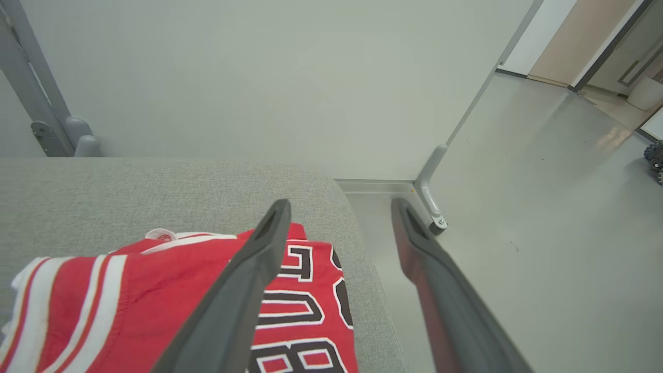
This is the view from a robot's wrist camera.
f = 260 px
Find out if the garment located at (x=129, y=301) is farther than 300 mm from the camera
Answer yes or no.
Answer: No.
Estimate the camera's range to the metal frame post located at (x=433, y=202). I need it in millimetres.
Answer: About 889 mm from the camera.
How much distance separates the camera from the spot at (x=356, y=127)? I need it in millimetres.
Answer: Depth: 692 mm.
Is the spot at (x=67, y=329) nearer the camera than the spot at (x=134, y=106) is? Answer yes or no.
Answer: Yes.
